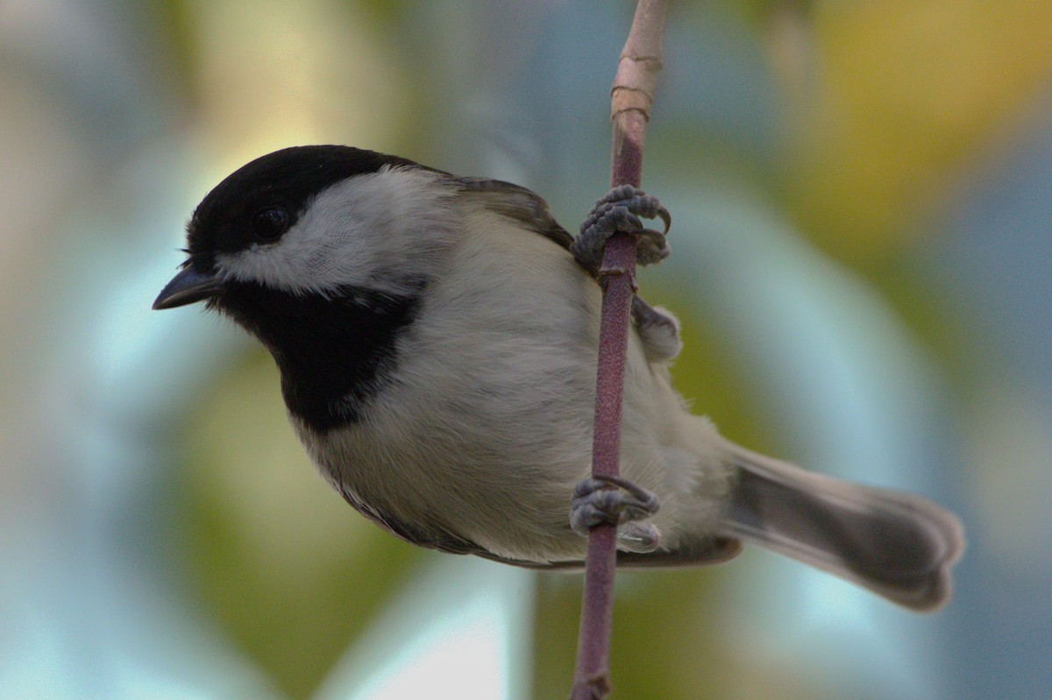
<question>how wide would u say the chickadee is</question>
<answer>approximately 5.4cm</answer>
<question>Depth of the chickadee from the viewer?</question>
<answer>approximately 19.6cm</answer>
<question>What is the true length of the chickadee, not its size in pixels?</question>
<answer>approximately 11.3cm</answer>
